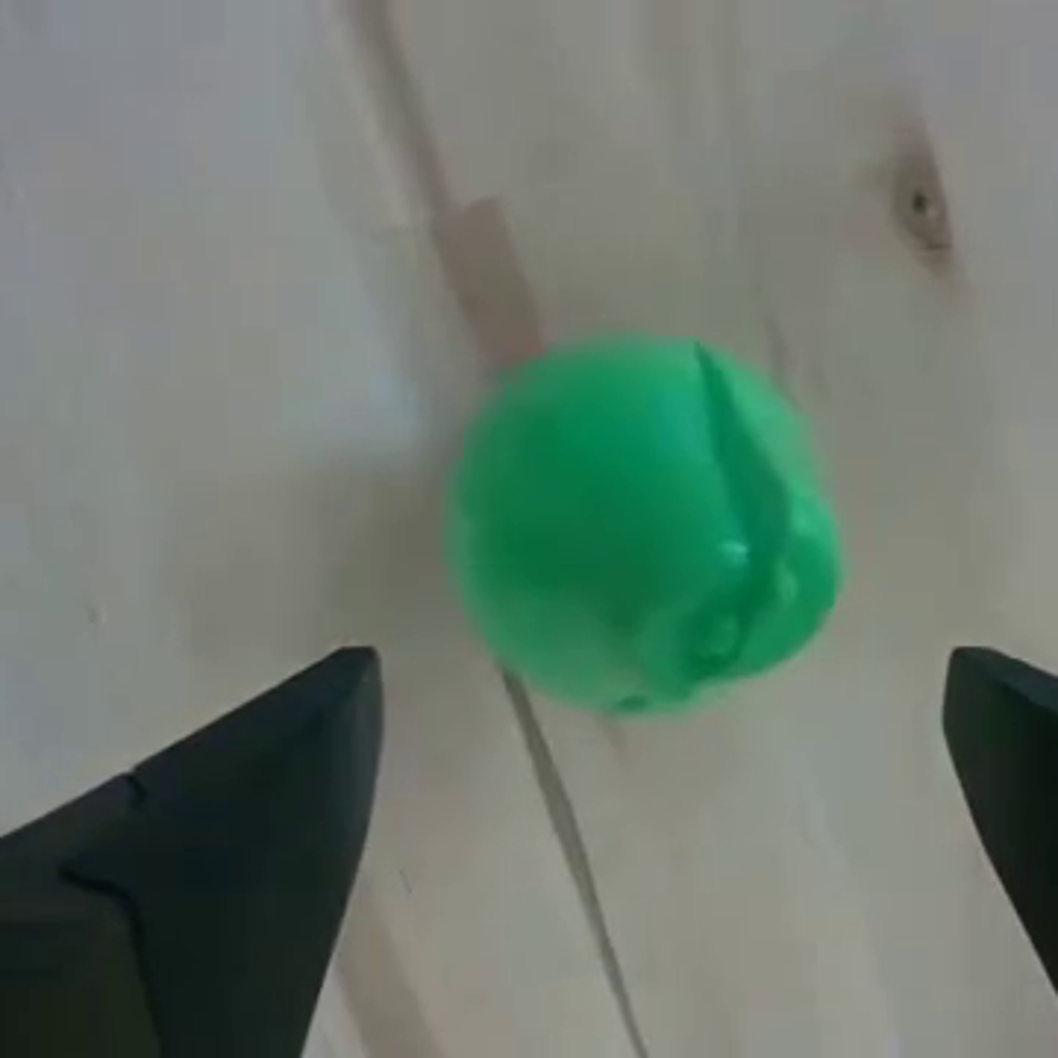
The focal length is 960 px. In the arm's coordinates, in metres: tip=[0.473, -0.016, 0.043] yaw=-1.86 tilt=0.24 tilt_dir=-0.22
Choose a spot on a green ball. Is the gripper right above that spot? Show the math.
Green ball: pixel (642, 518)
Where the gripper would land: (695, 693)
Offset right in the picture ≈ -0.006 m
Offset up in the picture ≈ 0.020 m
Picture right, in the arm's axes = (cos(yaw), sin(yaw)) = (cos(-1.86), sin(-1.86)) = (-0.285, -0.958)
Picture up, in the arm's axes = (-sin(yaw), cos(yaw)) = (0.958, -0.285)
Move = offset right × picture right + offset up × picture up = -0.006 × (-0.285, -0.958) + 0.020 × (0.958, -0.285) = (0.021, 0.000) m
Target = tip + move = (0.473, -0.016) + (0.021, 0.000) = (0.494, -0.016) m
Length of the move = √(0.021² + 0.000²) = 0.021 m
Lined up (within 0.02 m)? 0.021 ≥ 0.02, so no
